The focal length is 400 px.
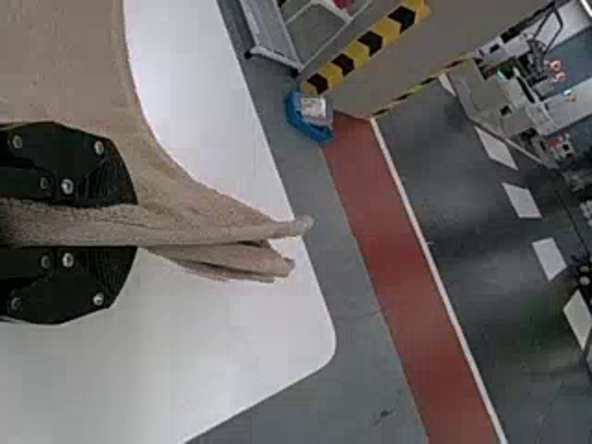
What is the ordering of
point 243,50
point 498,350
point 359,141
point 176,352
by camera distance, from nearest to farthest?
point 176,352
point 243,50
point 359,141
point 498,350

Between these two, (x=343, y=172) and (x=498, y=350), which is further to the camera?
(x=498, y=350)

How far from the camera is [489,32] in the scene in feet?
7.912

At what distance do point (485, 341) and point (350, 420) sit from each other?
6.141 ft

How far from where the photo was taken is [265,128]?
200.0 centimetres

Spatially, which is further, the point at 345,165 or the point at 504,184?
the point at 504,184

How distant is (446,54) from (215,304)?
8.520 feet

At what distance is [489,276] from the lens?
377.9 cm

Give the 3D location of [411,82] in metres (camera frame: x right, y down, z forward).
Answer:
(0.751, -0.915, 2.667)

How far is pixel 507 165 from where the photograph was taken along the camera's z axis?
6.990 metres

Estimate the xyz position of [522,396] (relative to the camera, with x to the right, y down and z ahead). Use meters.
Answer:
(1.737, 1.347, 3.181)

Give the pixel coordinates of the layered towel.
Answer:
[197,228]

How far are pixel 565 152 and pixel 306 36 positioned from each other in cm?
1245.0

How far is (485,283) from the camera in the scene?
3.632m

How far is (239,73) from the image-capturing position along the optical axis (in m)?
0.534

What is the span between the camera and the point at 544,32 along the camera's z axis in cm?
1031.7

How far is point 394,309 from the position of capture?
2259 mm

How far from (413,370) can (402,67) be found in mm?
1758
